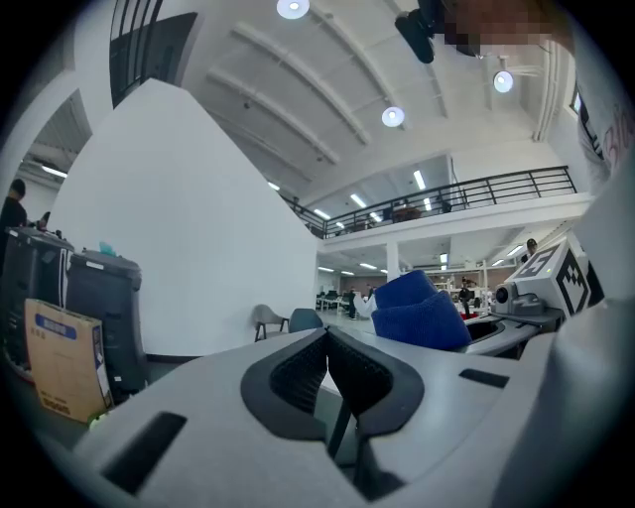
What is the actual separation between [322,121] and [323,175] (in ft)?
7.045

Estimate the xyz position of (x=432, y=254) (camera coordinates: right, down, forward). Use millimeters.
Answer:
(3540, 31, 4188)

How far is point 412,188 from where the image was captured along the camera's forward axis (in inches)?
210.84

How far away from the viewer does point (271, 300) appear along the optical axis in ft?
6.852

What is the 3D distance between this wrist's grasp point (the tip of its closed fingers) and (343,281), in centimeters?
819.8

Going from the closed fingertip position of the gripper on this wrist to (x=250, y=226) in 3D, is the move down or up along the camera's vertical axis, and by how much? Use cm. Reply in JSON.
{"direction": "up", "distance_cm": 42.4}

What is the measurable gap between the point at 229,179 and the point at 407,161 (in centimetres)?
443.3

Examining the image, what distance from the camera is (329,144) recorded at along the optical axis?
4.791m

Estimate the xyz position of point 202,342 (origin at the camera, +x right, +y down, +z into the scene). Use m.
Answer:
(-1.404, 1.058, 1.340)

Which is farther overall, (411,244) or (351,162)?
(351,162)

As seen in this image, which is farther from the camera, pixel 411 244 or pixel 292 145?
pixel 292 145

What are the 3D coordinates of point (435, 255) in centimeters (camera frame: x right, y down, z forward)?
(367.8, 6.4, 420.2)

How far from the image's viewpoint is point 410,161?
351.7 cm

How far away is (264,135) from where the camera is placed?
434.5cm

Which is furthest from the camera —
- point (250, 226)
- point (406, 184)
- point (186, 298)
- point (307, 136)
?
point (406, 184)

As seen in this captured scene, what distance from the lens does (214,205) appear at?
1.590 meters

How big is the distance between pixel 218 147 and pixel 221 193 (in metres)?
0.743

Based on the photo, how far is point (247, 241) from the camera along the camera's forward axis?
6.220ft

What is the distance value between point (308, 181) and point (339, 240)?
12.158 ft

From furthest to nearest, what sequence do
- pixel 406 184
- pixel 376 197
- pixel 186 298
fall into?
pixel 376 197 > pixel 406 184 > pixel 186 298

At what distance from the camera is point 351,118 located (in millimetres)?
3655

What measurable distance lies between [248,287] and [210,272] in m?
0.519

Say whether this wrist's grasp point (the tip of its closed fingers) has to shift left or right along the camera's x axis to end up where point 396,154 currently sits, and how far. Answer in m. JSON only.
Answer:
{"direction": "right", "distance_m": 2.247}

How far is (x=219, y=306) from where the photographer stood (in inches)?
61.13

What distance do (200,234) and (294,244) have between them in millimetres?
1399

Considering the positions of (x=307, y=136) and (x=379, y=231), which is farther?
(x=307, y=136)

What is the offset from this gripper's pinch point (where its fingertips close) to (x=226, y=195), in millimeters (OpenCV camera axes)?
(-1255, -811, 1597)
